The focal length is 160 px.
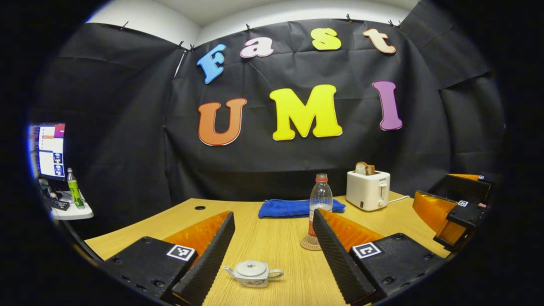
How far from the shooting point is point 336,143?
69.2 centimetres

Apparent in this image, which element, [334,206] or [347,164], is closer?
[334,206]

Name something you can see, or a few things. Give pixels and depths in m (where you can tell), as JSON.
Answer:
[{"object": "small white teapot", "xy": [252, 273]}, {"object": "wooden table", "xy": [276, 243], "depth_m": 0.371}, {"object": "clear water bottle", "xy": [320, 202]}, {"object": "folded blue cloth", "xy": [286, 207], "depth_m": 0.602}, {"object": "round coaster", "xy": [309, 244], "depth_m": 0.346}, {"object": "monitor", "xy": [49, 151]}]

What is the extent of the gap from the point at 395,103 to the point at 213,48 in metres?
1.250

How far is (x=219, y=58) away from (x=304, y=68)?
0.587m

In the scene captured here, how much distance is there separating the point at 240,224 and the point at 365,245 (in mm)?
516

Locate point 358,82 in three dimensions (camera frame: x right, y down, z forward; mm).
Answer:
(453, -416, 668)

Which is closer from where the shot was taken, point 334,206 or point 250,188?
point 334,206

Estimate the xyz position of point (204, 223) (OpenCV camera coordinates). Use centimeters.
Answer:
(-5.7, 6.8, 11.4)

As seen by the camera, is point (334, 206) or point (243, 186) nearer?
point (334, 206)

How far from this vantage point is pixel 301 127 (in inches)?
28.76

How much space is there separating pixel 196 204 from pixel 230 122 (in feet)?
1.663

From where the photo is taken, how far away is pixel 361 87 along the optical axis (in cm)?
66.4

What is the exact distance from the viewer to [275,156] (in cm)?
74.4

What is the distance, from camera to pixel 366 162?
2.185 ft

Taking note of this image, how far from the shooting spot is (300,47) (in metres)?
0.742

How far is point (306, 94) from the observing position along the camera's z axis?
730mm

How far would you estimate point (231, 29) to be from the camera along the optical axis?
2.970 ft
